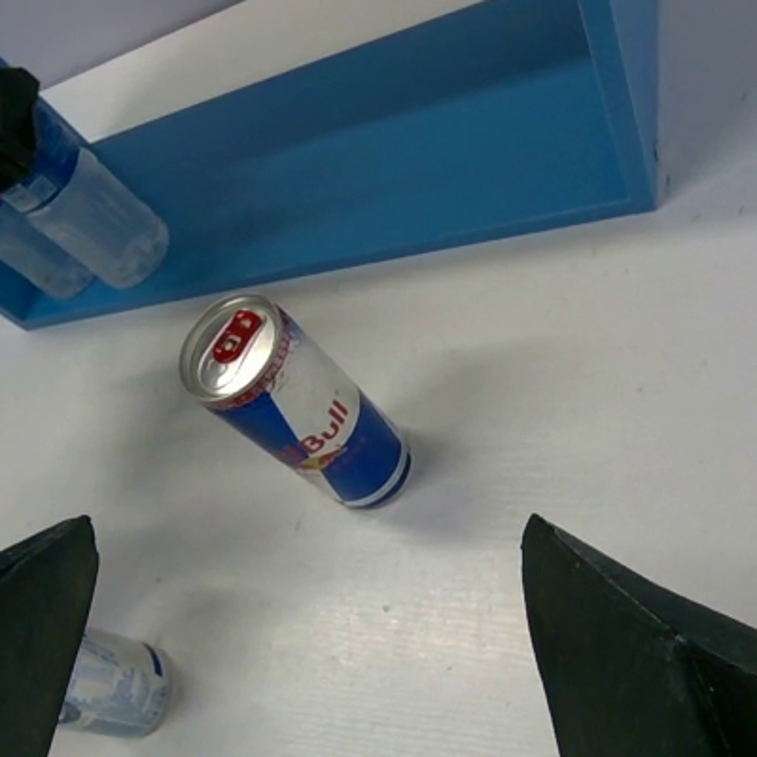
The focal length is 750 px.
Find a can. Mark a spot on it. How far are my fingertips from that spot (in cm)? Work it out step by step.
Where the fingertips would meet: at (305, 541), depth: about 14.9 cm
Can: at (260, 375), depth: about 29.6 cm
Forward = object depth - fingertip depth = 29.6 - 14.9 = 14.7 cm
Right of the fingertips: about -2.3 cm
Down from the fingertips: about -4.7 cm
Total distance = sqrt(forward^2 + right^2 + down^2) = sqrt(14.7^2 + (-2.3)^2 + (-4.7)^2) = 15.6 cm
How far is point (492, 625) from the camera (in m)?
0.34
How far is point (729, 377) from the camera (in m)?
0.34
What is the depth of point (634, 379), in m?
0.36
